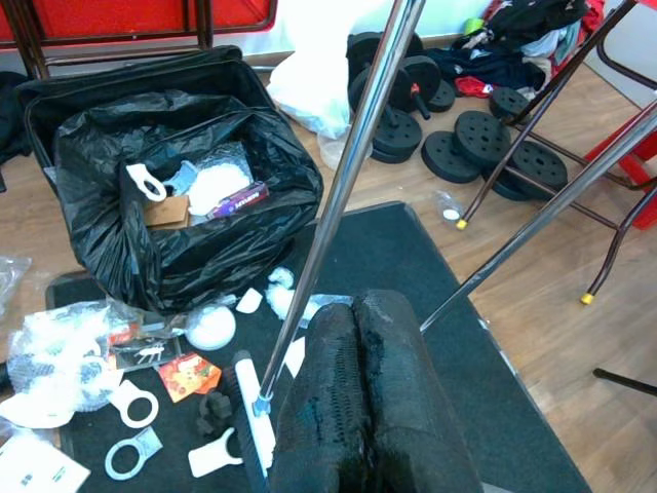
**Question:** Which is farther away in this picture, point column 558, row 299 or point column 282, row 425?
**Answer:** Point column 558, row 299.

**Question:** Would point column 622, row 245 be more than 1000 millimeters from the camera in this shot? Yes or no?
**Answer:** Yes.

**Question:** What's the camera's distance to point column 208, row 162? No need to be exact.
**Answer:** 848 millimeters.

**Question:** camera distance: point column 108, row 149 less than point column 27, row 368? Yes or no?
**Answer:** No.

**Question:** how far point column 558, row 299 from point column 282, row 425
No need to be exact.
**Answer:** 1217 millimeters.

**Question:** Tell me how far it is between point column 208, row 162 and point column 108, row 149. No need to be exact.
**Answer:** 185 millimeters.

